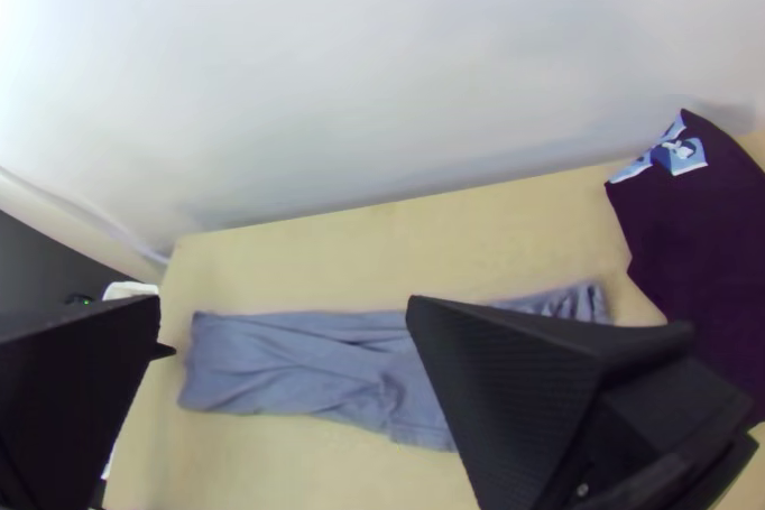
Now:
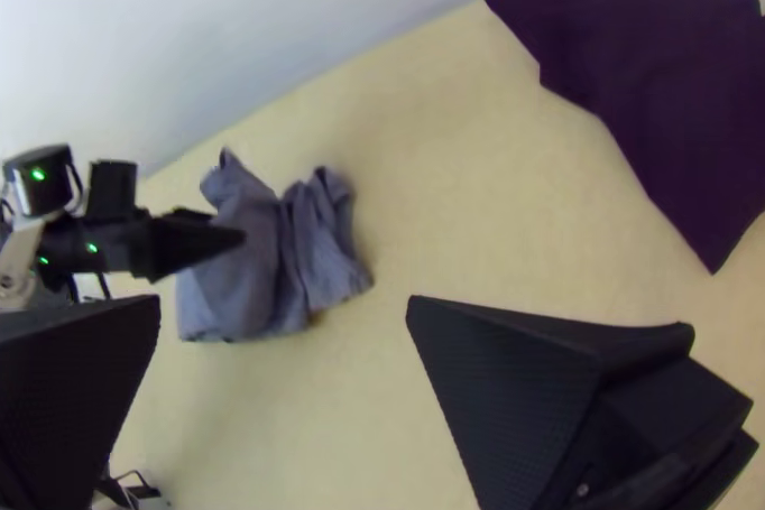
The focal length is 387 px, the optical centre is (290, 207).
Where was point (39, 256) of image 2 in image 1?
hidden
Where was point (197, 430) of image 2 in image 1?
[220, 494]
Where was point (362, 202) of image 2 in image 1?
hidden
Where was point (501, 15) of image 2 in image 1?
[613, 201]
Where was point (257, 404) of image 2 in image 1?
[292, 489]
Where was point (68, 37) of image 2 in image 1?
[167, 84]
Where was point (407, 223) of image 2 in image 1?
hidden
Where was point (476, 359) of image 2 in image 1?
on the gripper
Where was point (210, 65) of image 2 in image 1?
[307, 149]
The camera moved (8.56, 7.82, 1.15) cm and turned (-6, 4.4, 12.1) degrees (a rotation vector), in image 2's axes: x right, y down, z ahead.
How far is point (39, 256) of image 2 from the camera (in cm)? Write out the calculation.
In image 1: hidden, so can't triangulate
Depth by eye: about 30.3 cm
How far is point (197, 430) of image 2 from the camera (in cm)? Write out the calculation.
In image 1: (220, 494)
Lens distortion: too large to triangulate
Depth by eye: about 51.2 cm
